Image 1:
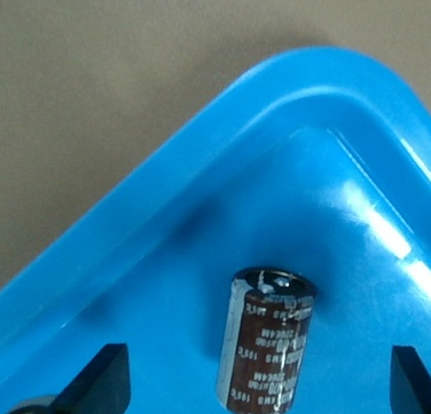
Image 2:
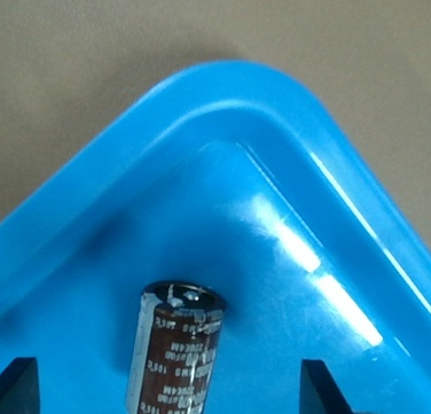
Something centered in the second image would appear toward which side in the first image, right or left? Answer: Right.
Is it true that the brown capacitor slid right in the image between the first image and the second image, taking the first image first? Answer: No.
